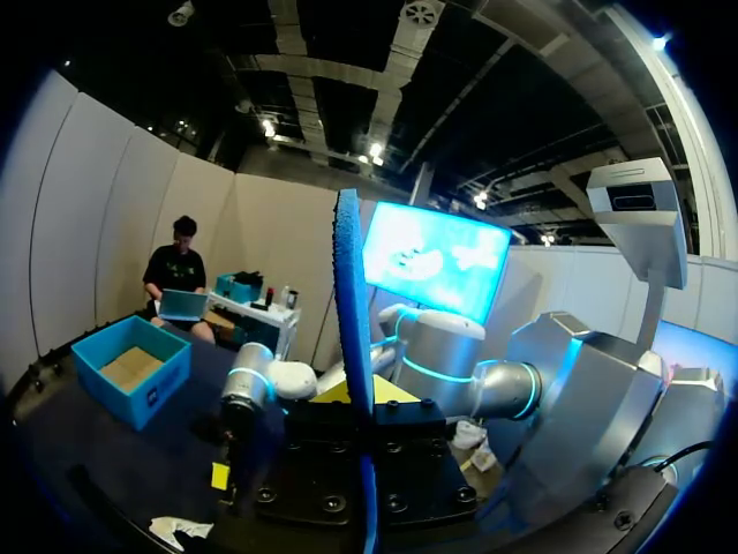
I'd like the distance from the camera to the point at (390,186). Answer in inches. ~237.8 inches
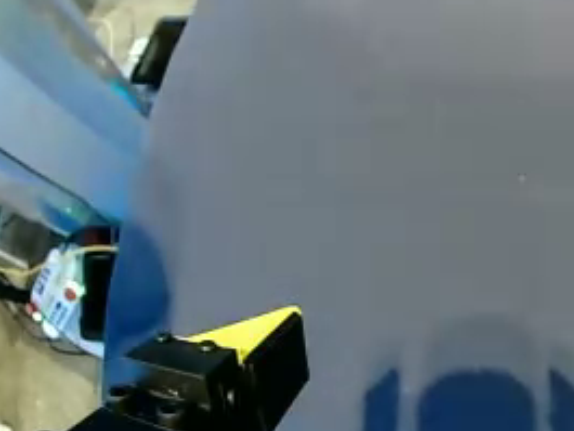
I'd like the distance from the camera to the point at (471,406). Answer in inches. ~9.1 inches
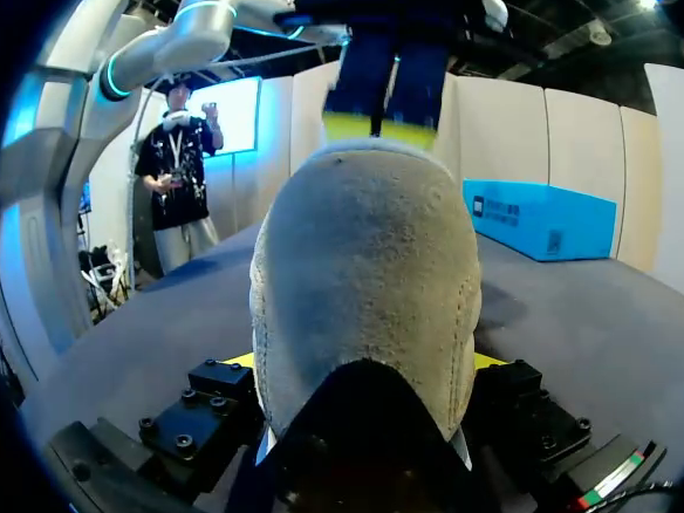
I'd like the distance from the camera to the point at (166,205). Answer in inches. ~42.1 inches
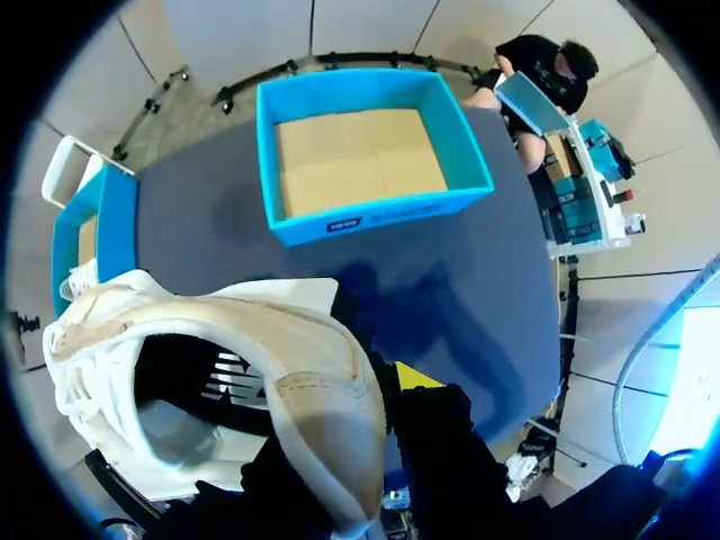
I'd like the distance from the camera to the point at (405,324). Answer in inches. ~18.3 inches
